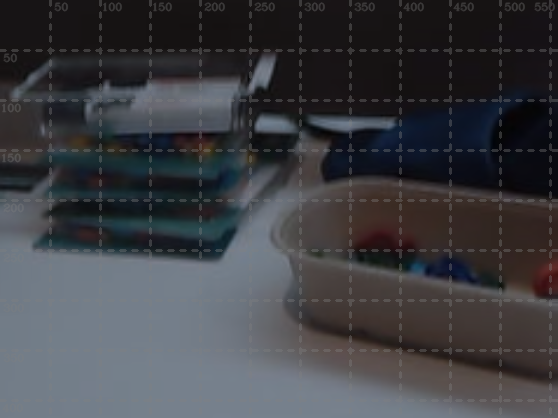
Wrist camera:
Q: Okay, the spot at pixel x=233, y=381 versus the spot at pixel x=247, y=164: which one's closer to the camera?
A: the spot at pixel x=233, y=381
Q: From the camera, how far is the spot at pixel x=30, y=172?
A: 74.4 cm
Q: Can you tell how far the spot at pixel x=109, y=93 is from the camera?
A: 68.1 cm
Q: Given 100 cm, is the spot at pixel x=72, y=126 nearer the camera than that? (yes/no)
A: yes
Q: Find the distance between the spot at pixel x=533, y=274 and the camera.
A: 53.7 cm
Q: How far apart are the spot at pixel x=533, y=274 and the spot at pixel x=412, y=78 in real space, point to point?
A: 24.2 cm
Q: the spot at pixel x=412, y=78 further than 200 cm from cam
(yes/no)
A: no
